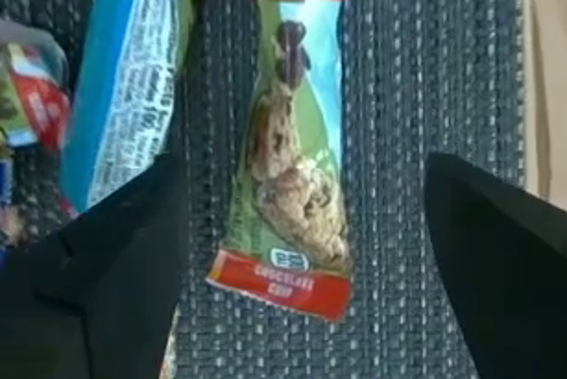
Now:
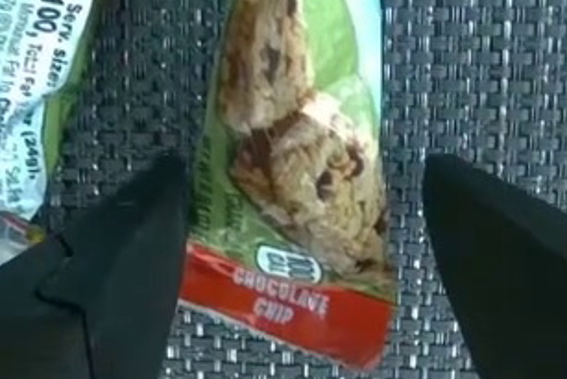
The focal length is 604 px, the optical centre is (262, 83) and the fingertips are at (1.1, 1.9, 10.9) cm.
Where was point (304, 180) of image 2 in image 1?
[297, 207]
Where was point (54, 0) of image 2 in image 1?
[152, 109]
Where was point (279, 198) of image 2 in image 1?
[283, 218]
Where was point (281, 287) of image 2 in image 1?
[284, 275]
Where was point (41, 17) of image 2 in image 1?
[145, 119]
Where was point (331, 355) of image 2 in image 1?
[315, 314]
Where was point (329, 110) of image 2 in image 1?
[310, 166]
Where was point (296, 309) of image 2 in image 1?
[294, 288]
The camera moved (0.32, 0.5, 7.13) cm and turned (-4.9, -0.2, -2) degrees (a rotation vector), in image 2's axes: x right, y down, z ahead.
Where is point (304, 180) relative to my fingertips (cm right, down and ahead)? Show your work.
Same point in image 1: (297, 207)
Lens distortion: small
Corrected for the turn = (297, 207) rotated by (4.9, 0.2, 2) degrees = (295, 155)
Shift in y = 155 − 180 = -25 px
Pixels from centre = 155 − 83 = 72 px
Depth = (focal length × move down − pixels from centre × move ahead) ÷ shift = (604 × 0.5 − 72 × 7.13) ÷ (-25) = (302 − 513.36) ÷ (-25) = -211.36 ÷ (-25) = 8.5 cm
Right of the camera = (x − centre x) × depth ÷ focal length = (304 − 262) × 8.5 ÷ 604 = 0.6 cm
Down from the camera = (y − centre y) × depth ÷ focal length = (180 − 83) × 8.5 ÷ 604 = 1.4 cm
Offset = (right, down, depth) − fingertips = (0.6, 1.4, 8.5) − (1.1, 1.9, 10.9) = (-0.5, -0.5, -2.4) cm
Between the fingers? maybe
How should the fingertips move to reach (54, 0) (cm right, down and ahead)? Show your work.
Same point in image 1: (152, 109)
Lens distortion: small
Corrected for the turn = (152, 109) rotated by (4.9, 0.2, 2) degrees = (154, 54)
Shift in x = 154 − 54 = 100 px
Pixels from centre = 154 − 262 = -108 px
Depth = (focal length × move right − pixels from centre × move ahead) ÷ shift = (604 × 0.32 − (-108) × 7.13) ÷ 100 = (193.28 − (-770.04)) ÷ 100 = 963.32 ÷ 100 = 9.6 cm
Right of the camera = (x − centre x) × depth ÷ focal length = (54 − 262) × 9.6 ÷ 604 = -3.3 cm
Down from the camera = (y − centre y) × depth ÷ focal length = (0 − 83) × 9.6 ÷ 604 = -1.3 cm
Offset = (right, down, depth) − fingertips = (-3.3, -1.3, 9.6) − (1.1, 1.9, 10.9) = (-4.4, -3.2, -1.3) cm
Between the fingers? no
